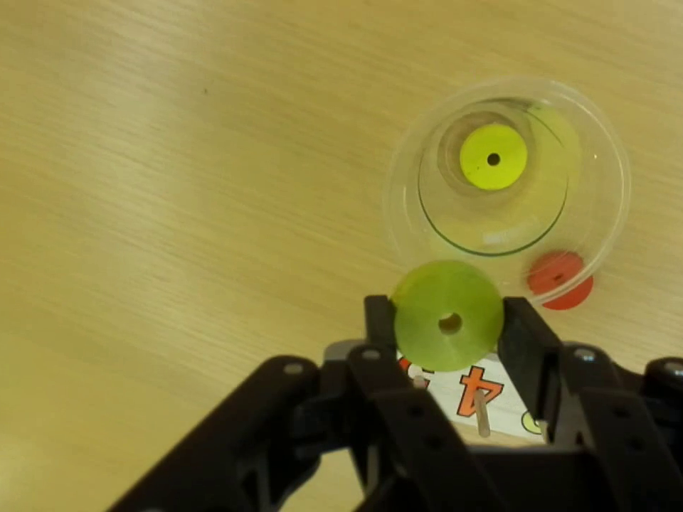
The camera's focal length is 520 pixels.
Q: Pick the farther one: the spot at (228, 417) or the spot at (49, 197).
A: the spot at (49, 197)
Q: So how much further back is the spot at (491, 416) than the yellow disc seen at (440, 345), then in cm?
A: approximately 19.3 centimeters
Q: Let me know the depth of the spot at (417, 395). Measure in cm.
A: approximately 10.1 centimeters
Q: What distance is the spot at (87, 129) from the camera at in cm?
A: approximately 34.8 centimeters
Q: Distance of the spot at (73, 91) from the lens in cm?
A: approximately 34.0 centimeters
